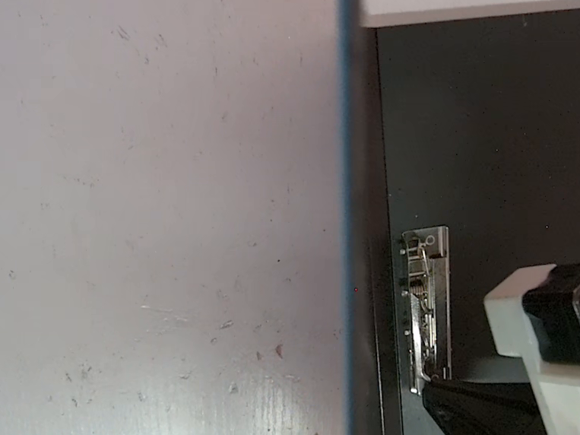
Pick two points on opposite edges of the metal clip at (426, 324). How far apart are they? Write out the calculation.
True size ≈ 9.0 cm
Opposite edges: (424, 229), (428, 378)
Size in pixels = sqrt((428 - 424)^2 + (378 - 229)^2) = 149 px
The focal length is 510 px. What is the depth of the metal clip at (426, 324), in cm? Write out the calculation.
Distance from the camera = focal length * true size / size in pixels = 510 * 9.0 / 149 = 30.8 cm
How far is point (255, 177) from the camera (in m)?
0.278
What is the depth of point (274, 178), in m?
0.280
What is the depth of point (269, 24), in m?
0.261
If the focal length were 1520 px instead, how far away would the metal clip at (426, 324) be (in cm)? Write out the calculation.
Distance from the camera = focal length * true size / size in pixels = 1520 * 9.0 / 149 = 91.8 cm
